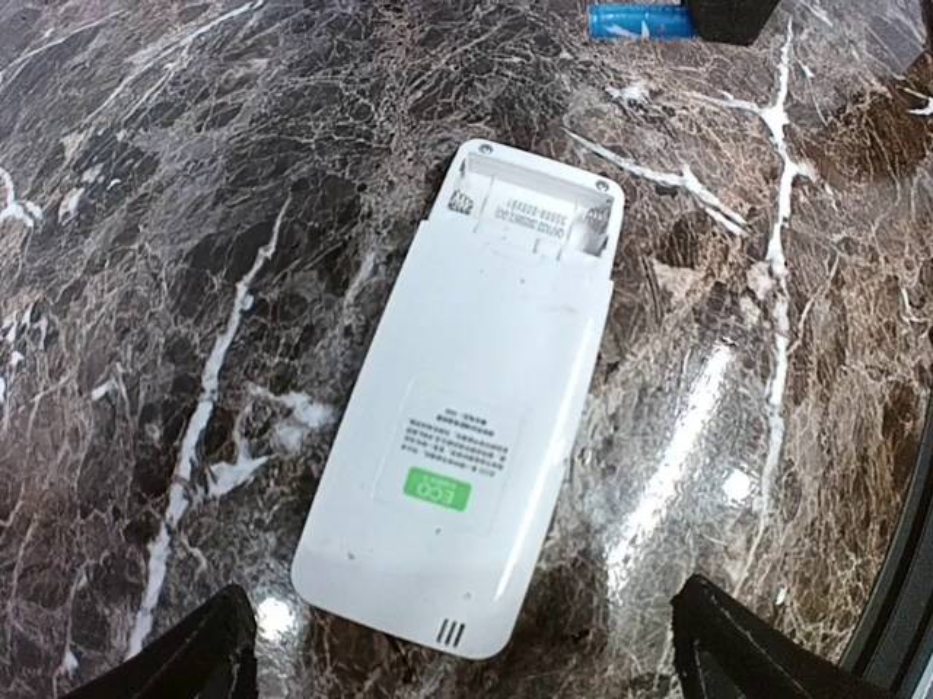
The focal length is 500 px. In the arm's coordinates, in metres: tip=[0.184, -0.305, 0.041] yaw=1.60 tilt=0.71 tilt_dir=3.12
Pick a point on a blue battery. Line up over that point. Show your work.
Blue battery: pixel (610, 21)
Spot straight below the gripper: (463, 603)
Offset right in the image ≈ 0.041 m
Offset up in the image ≈ 0.138 m
Image right, in the arm's axes = (cos(yaw), sin(yaw)) = (cos(1.60), sin(1.60)) = (-0.029, 1.000)
Image up, in the arm's axes = (-sin(yaw), cos(yaw)) = (-1.000, -0.029)
Move = offset right × image right + offset up × image up = 0.041 × (-0.029, 1.000) + 0.138 × (-1.000, -0.029) = (-0.139, 0.037) m
New position = tip + move = (0.184, -0.305) + (-0.139, 0.037) = (0.045, -0.268) m
Length of the move = √((-0.139)² + 0.037²) = 0.144 m
Already lined up (within 0.02 m)? 0.144 ≥ 0.02, so no
